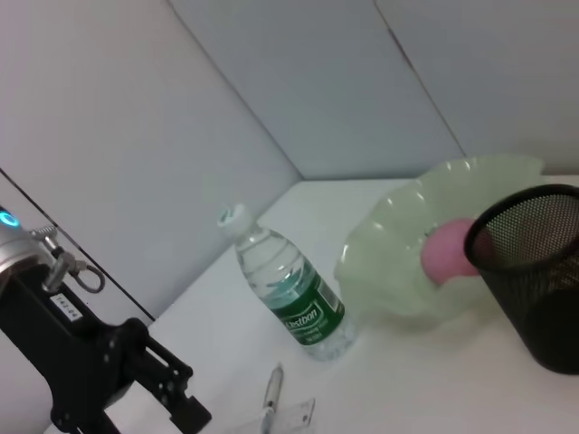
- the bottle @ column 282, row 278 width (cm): 5.7
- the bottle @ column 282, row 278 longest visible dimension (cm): 18.2
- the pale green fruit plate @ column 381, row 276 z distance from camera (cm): 56.8
